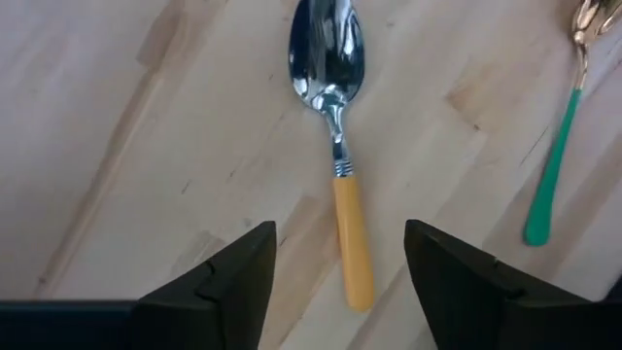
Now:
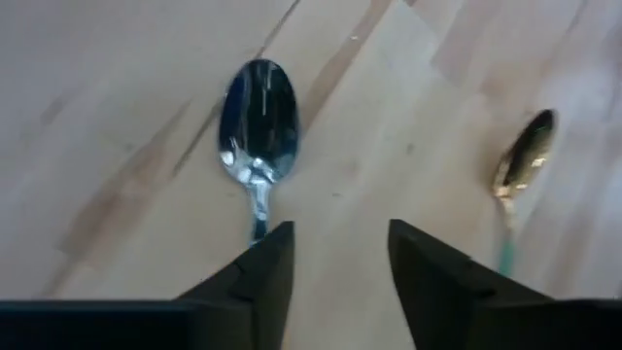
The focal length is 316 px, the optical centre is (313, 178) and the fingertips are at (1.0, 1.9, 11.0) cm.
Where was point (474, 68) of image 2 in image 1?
out of view
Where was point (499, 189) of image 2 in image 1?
[577, 31]
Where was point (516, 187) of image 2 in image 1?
[601, 26]
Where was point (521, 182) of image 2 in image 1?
[609, 18]
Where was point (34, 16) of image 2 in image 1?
out of view
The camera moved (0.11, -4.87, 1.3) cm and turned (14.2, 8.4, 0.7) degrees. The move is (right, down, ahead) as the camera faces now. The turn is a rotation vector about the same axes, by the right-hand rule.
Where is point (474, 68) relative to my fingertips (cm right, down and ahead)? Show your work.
Match in image 1: out of view, so can't triangulate
Depth: about 21.9 cm
Right of the camera: about 11.3 cm
Down from the camera: about -7.7 cm
Offset = (right, down, depth) - fingertips = (11.3, -7.7, 21.9) - (1.0, 1.9, 11.0) = (10.3, -9.6, 10.9) cm
Would closing now pinch that exact spot? no
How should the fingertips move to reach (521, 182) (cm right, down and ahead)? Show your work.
Match in image 1: (609, 18)
Lens distortion: small
With the camera's turn undone = (609, 18) rotated by (-14.2, -8.4, -0.7) degrees = (512, 116)
Disparity in y = 116 - 182 = -66 px
Pixels from centre = 116 - 178 = -62 px
Depth = (focal length * move down - pixels from centre * move ahead) / disparity = (316 * (-4.87) - (-62) * 1.3) / (-66) = (-1538.92 - (-80.6)) / (-66) = -1458.32 / (-66) = 22.1 cm
Right of the camera: about 14.7 cm
Down from the camera: about 0.3 cm
Offset = (right, down, depth) - fingertips = (14.7, 0.3, 22.1) - (1.0, 1.9, 11.0) = (13.7, -1.6, 11.1) cm
Would closing now pinch that exact spot? no
